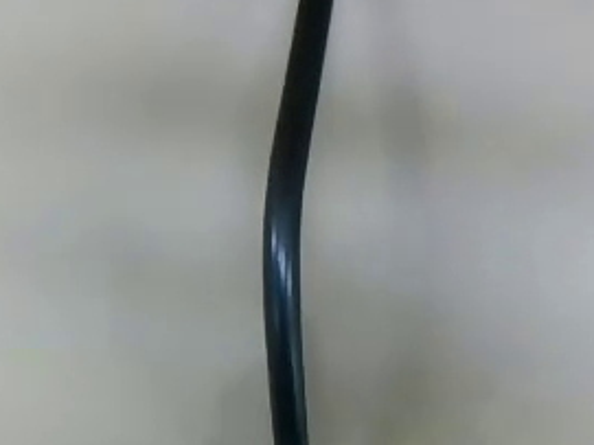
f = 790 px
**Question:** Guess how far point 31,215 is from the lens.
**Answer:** 17.1 centimeters from the camera.

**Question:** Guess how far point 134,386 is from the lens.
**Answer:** 16.9 centimeters from the camera.

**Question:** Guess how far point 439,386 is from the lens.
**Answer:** 16.3 centimeters from the camera.

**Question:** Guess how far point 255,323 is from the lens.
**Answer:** 16.7 centimeters from the camera.

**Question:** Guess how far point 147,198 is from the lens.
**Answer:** 16.8 centimeters from the camera.

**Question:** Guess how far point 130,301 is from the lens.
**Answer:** 16.9 centimeters from the camera.

